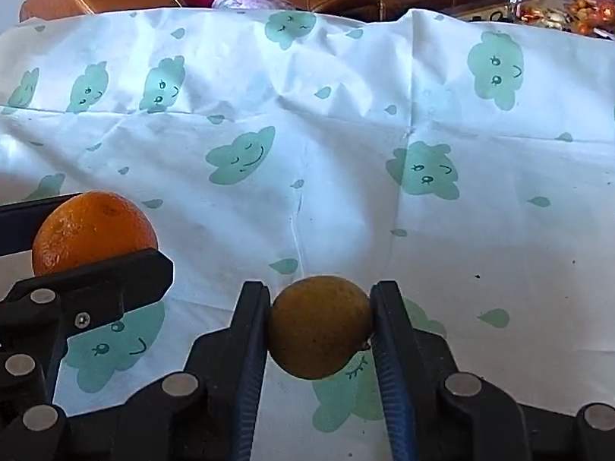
<question>Interpolating halfway from the orange at pixel (x=96, y=226) toward the small yellow-brown fruit at pixel (x=320, y=318), is the new point to the right or left of where you started?</question>
<answer>right</answer>
<question>If you stood in front of the camera, facing it, which way, left or right, would you turn your head to look straight at the cloud-print bench cloth at pixel (x=455, y=161)?</question>
<answer>left</answer>
<question>Taking horizontal pixel position as a number rising toward the right, does the small yellow-brown fruit at pixel (x=320, y=318) score higher than the orange at pixel (x=96, y=226)?</question>
<answer>yes</answer>
